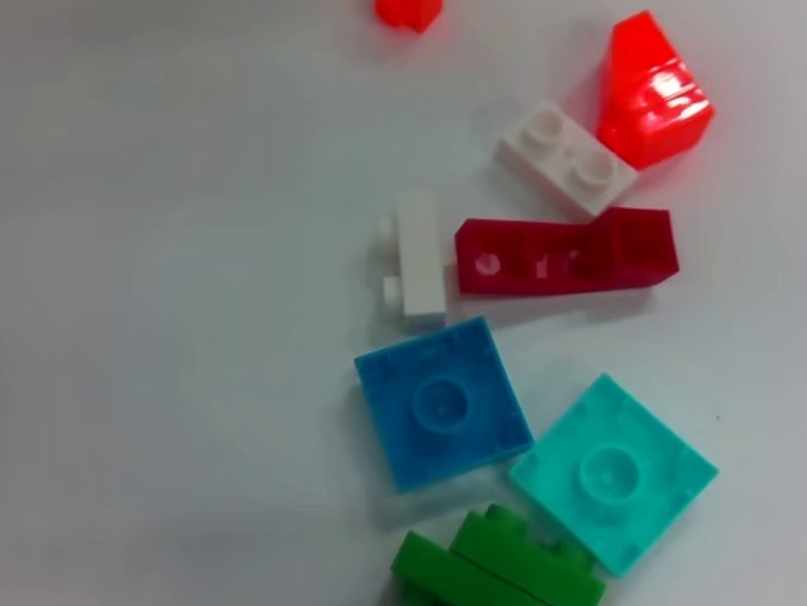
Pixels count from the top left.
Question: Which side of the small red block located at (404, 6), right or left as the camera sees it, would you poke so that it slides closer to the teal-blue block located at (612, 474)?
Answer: left

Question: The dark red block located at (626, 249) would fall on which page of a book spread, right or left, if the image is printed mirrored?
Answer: left

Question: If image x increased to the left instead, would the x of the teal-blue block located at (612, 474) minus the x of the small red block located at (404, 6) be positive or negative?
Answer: negative

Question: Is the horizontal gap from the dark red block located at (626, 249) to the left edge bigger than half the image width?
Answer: yes

